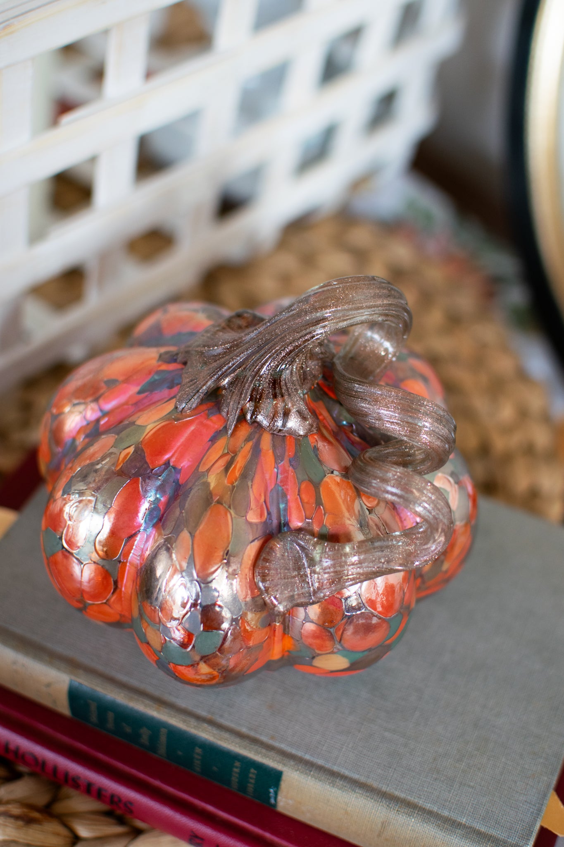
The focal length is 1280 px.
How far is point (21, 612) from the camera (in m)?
0.449
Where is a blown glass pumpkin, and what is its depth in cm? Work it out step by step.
Position in the image: (256, 484)
Endpoints: (43, 538), (452, 436)
Span in pixels = sqrt((452 - 43)^2 + (538 - 436)^2) = 422 px
Physical span: about 13.3 cm
Distance = focal length * physical span / span in pixels = 1280 * 13.3 / 422 = 40.3 cm
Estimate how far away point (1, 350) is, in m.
0.556
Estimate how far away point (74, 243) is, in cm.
54.1
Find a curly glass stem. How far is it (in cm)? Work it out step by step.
Position in the image: (376, 478)
Endpoints: (315, 602), (399, 328)
Span in pixels = sqrt((399 - 315)^2 + (602 - 328)^2) = 287 px
Physical span: about 8.8 cm
Distance = focal length * physical span / span in pixels = 1280 * 8.8 / 287 = 39.2 cm
